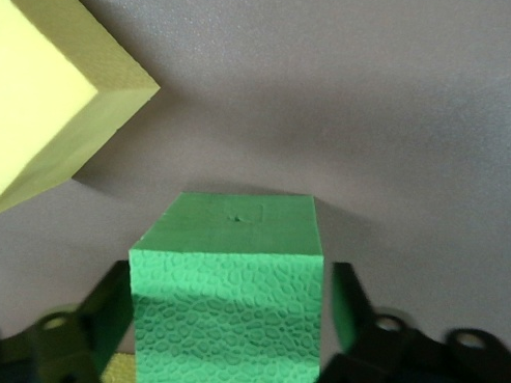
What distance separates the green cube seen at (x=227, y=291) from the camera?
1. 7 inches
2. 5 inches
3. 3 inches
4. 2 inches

2

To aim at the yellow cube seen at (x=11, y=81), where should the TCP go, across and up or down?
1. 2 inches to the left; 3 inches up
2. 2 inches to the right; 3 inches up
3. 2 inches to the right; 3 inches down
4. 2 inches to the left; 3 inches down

1

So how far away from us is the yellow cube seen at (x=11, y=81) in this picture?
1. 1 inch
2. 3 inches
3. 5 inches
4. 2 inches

3

